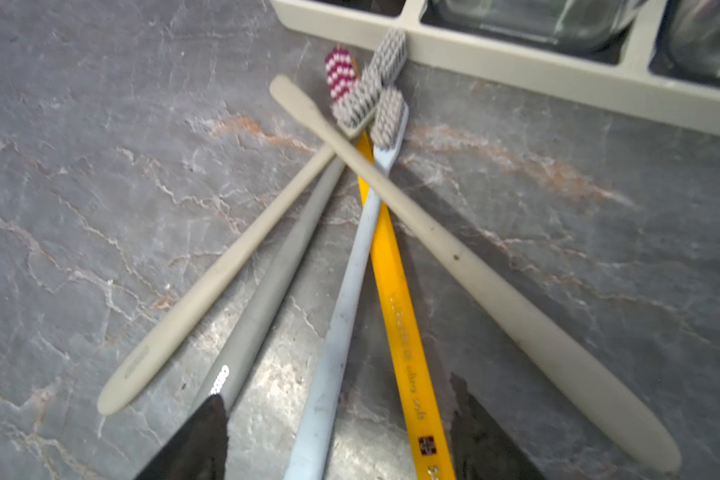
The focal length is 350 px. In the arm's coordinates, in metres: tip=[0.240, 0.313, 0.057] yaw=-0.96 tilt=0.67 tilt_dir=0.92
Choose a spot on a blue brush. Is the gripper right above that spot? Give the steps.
Blue brush: at (337, 327)
Spot straight below the gripper: (364, 376)
Offset right in the image ≈ -0.008 m
Offset up in the image ≈ 0.019 m
Image right, in the arm's axes = (cos(yaw), sin(yaw)) = (cos(-0.96), sin(-0.96)) = (0.574, -0.819)
Image up, in the arm's axes = (-sin(yaw), cos(yaw)) = (0.819, 0.574)
Move = offset right × image right + offset up × image up = -0.008 × (0.574, -0.819) + 0.019 × (0.819, 0.574) = (0.011, 0.017) m
Goal = tip + move = (0.240, 0.313) + (0.011, 0.017) = (0.251, 0.330) m
Length of the move = √(0.011² + 0.017²) = 0.02025 m
Lined up (within 0.02 m)? 0.02025 ≥ 0.02, so no
